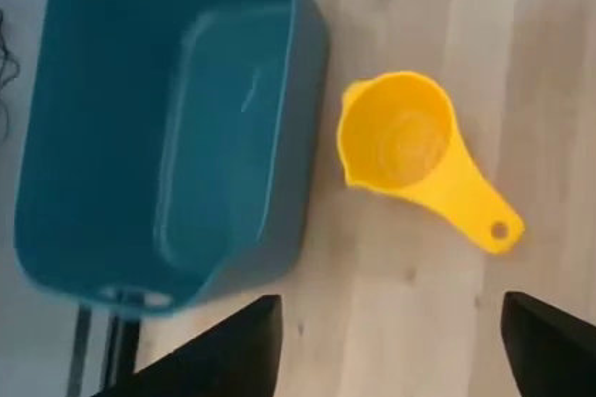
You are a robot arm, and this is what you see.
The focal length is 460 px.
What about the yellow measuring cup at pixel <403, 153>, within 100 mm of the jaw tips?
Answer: no
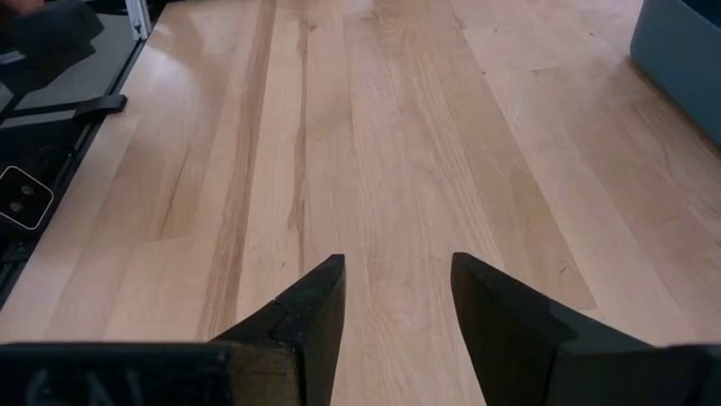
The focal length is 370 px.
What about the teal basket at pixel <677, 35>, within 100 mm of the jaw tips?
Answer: no
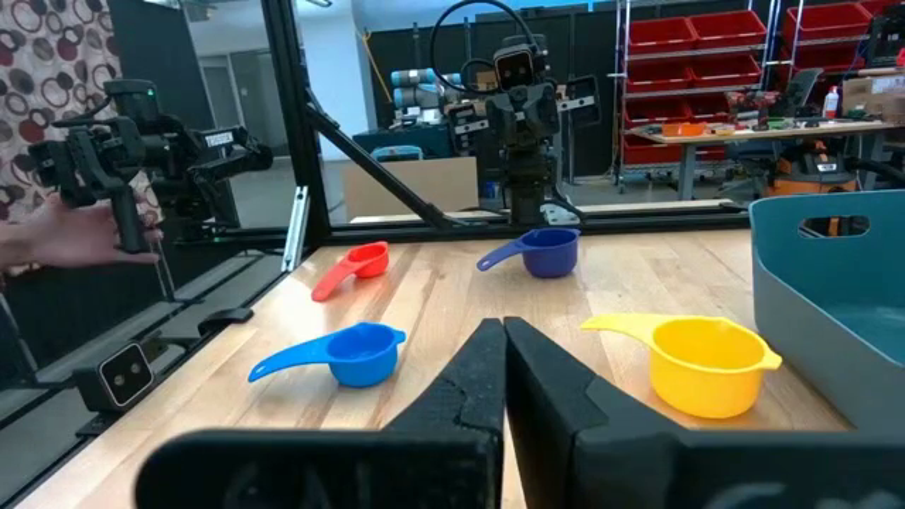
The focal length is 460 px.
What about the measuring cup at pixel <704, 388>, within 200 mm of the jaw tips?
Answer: no
